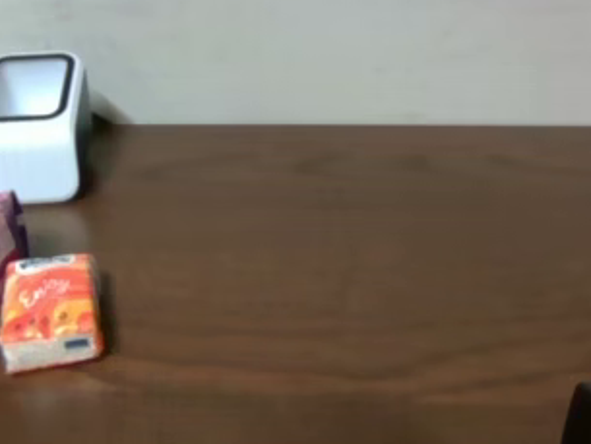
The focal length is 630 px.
How far from the camera would you say the spot at (x=394, y=161) is? [cm] Roughly is fine.

It's roughly 55 centimetres from the lens.

How far from the camera would you say the spot at (x=574, y=346) is? [cm] Roughly is fine.

It's roughly 36 centimetres from the lens.

How far from the camera would you say the spot at (x=421, y=278) is? [cm] Roughly is fine.

It's roughly 41 centimetres from the lens.

How far from the camera would you say the spot at (x=322, y=225) is? [cm] Roughly is fine.

It's roughly 46 centimetres from the lens.

How far from the camera would you say the spot at (x=301, y=111) is? [cm] Roughly is fine.

It's roughly 60 centimetres from the lens.

How far from the camera would you say the spot at (x=237, y=223) is? [cm] Roughly is fine.

It's roughly 46 centimetres from the lens.

